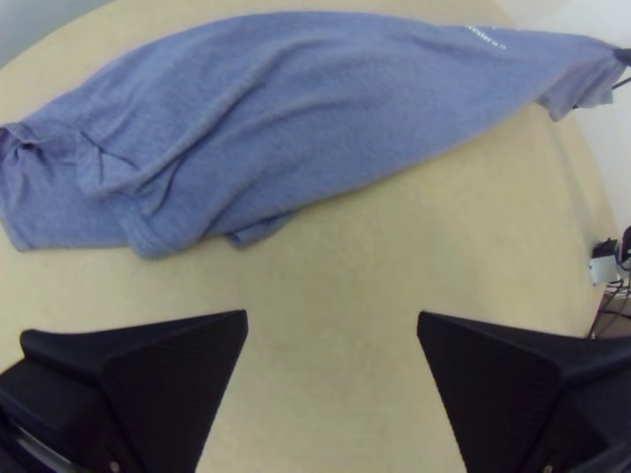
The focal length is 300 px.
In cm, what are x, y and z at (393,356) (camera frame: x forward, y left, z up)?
(23.6, -6.5, -10.1)

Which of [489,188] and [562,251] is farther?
[562,251]

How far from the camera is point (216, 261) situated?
0.21 metres

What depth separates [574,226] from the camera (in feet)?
1.26

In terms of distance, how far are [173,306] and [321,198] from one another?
0.445 feet

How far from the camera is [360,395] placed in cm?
22.1

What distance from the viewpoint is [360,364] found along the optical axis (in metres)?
0.23

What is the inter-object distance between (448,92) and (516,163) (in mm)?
168

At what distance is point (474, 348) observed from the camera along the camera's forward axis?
0.07 metres

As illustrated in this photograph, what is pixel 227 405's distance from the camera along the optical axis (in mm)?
190

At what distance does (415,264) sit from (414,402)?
0.13 m

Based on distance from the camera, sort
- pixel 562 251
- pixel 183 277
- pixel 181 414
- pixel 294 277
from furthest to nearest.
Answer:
pixel 562 251
pixel 294 277
pixel 183 277
pixel 181 414

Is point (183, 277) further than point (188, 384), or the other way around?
point (183, 277)

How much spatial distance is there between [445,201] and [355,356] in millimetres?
174

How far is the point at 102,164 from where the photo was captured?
0.18 metres

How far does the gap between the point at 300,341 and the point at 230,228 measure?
0.10m

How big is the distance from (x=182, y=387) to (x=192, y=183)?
159mm

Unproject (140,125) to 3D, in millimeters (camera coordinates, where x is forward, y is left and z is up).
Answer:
(183, 128, 81)

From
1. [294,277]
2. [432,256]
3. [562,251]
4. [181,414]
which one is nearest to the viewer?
[181,414]

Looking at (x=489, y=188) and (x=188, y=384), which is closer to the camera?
(x=188, y=384)

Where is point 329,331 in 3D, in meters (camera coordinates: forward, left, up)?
(0.224, -0.011, -0.073)

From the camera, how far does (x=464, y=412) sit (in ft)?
0.23

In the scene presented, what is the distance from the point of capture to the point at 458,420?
0.07m
